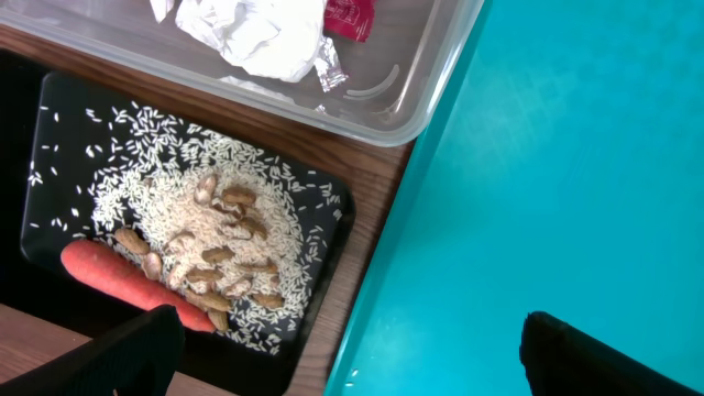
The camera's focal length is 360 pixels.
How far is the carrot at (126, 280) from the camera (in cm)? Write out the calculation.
True size ≈ 12.9 cm
Endpoints: (64, 249), (212, 323)
Apparent size = √((212 - 64)² + (323 - 249)²) = 165 px
Distance from the camera = focal length × true size / apparent size = 360 × 12.9 / 165 = 28.1 cm
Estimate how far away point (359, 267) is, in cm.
28.3
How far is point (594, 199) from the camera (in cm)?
25.3
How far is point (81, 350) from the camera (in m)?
0.07
